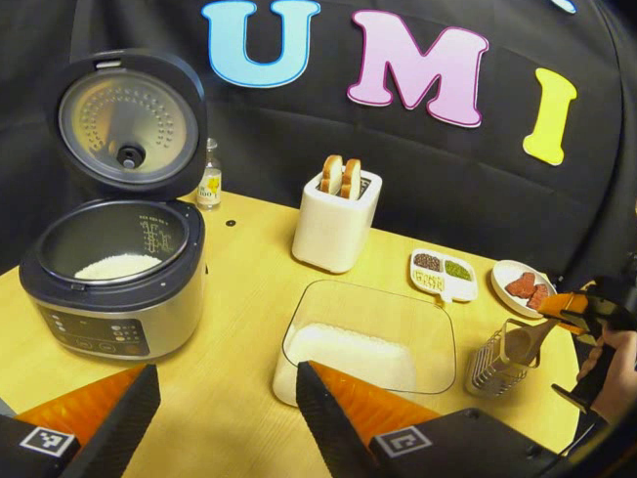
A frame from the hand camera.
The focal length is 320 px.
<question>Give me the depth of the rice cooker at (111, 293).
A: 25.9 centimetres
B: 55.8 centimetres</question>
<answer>A</answer>
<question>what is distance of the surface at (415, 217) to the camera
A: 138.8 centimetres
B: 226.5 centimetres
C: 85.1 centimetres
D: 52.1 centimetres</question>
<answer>C</answer>
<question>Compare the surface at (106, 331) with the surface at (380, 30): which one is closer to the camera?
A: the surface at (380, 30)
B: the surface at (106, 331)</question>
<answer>B</answer>
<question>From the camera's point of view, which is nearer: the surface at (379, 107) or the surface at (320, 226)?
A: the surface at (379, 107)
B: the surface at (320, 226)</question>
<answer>B</answer>
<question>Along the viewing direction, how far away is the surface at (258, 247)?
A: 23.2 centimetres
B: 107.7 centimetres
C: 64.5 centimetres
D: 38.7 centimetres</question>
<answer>C</answer>
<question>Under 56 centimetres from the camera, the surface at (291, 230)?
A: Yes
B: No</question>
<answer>B</answer>
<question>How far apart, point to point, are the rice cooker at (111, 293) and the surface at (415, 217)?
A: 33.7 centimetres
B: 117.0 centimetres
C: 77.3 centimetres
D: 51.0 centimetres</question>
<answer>C</answer>
